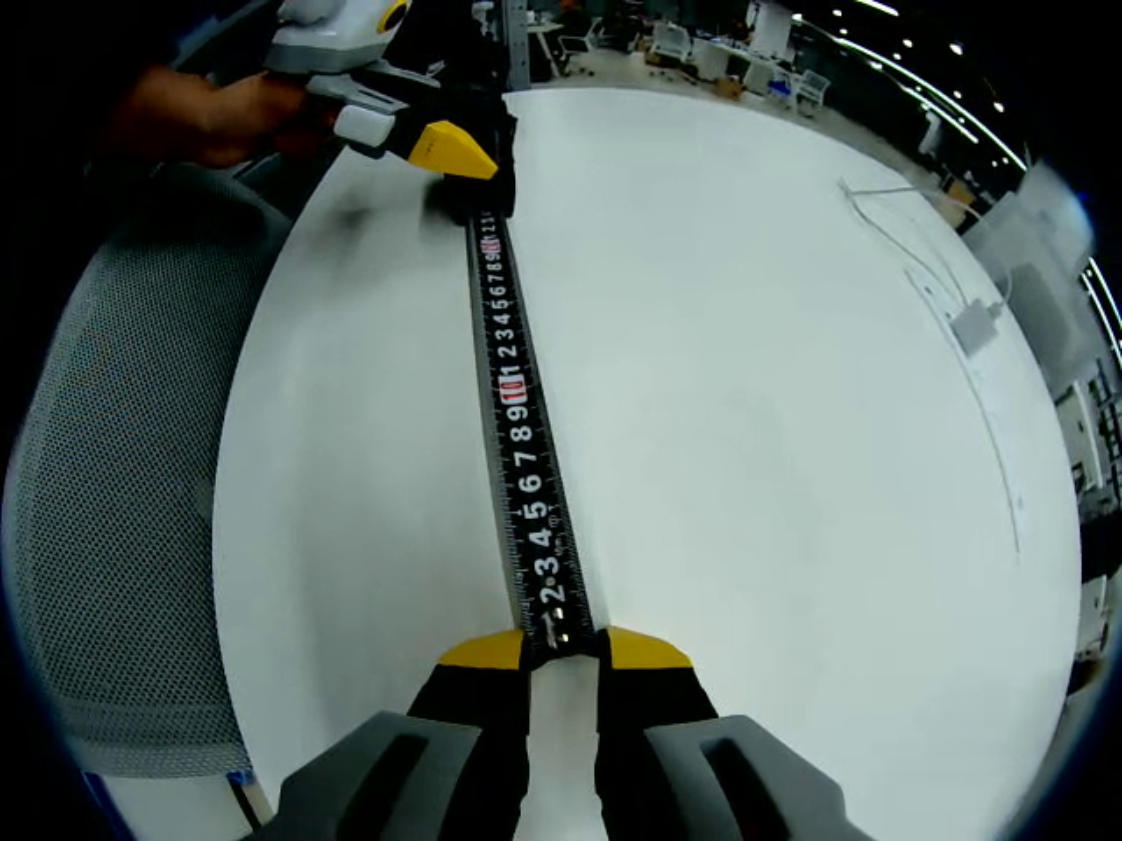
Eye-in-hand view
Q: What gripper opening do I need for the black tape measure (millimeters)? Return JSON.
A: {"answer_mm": 22}
